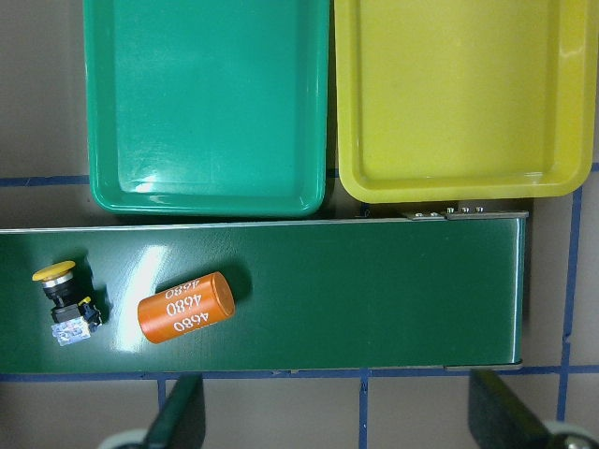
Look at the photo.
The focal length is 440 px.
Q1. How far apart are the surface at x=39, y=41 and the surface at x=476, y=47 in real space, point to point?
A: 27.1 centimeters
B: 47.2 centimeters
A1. B

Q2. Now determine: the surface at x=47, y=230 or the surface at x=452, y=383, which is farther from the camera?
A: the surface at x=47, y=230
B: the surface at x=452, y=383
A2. B

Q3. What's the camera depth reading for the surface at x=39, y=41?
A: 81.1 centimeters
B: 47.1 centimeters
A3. B

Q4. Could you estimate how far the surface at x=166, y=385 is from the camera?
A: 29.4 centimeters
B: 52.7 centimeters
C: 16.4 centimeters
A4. B

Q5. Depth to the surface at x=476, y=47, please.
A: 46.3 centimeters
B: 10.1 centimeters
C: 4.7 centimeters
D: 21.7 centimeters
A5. A

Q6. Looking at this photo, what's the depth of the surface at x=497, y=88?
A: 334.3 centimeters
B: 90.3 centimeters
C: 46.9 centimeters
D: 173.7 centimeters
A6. C

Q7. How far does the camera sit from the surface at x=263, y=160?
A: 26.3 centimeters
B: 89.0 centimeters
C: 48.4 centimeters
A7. C

